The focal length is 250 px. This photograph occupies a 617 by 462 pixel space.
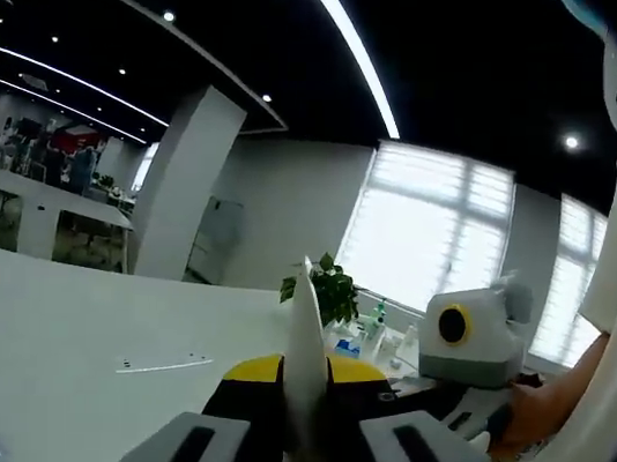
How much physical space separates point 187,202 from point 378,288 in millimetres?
2320

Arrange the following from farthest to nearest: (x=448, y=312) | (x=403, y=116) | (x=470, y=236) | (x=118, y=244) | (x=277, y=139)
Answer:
(x=277, y=139) → (x=118, y=244) → (x=403, y=116) → (x=470, y=236) → (x=448, y=312)

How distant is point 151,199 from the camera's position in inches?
90.06

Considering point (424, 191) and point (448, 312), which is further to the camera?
point (424, 191)

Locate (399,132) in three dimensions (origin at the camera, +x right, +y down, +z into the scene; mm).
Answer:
(928, -1014, 2234)

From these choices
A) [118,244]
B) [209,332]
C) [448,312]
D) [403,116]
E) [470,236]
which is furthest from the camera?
[118,244]

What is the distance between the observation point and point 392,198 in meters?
2.578

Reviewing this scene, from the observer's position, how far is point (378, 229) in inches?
101.23

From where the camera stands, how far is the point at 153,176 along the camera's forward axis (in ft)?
7.926

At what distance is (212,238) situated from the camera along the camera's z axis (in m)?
3.475

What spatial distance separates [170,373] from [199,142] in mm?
2633

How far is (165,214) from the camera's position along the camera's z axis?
2387mm

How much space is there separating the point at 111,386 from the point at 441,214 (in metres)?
2.715

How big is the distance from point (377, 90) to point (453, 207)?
139.9 centimetres

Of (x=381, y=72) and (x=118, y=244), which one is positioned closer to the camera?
(x=381, y=72)

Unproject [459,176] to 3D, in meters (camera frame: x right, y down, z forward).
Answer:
(1.652, -0.620, 2.266)

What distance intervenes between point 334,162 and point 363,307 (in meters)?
1.779

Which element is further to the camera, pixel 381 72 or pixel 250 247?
pixel 250 247

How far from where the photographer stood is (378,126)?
2.762 meters

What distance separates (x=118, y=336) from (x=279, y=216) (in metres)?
2.761

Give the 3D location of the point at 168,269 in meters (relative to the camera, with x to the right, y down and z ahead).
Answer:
(-1.682, 0.448, 2.561)

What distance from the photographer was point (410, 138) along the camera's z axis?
2.604 meters

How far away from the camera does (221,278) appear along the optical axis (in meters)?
3.361
